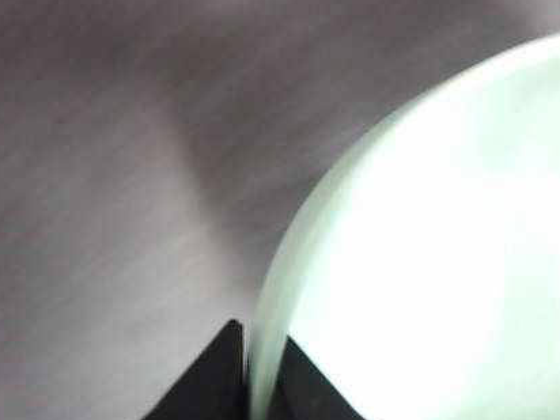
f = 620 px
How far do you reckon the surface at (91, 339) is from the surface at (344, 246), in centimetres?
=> Looks like 10.0 centimetres.
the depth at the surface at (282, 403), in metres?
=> 0.091 metres or so.
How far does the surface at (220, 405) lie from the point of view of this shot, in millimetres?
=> 89 millimetres, roughly.
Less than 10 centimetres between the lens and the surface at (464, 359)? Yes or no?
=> no
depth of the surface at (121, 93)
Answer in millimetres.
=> Its depth is about 203 millimetres.
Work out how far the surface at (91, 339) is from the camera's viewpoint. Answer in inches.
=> The surface at (91, 339) sits about 8.1 inches away.
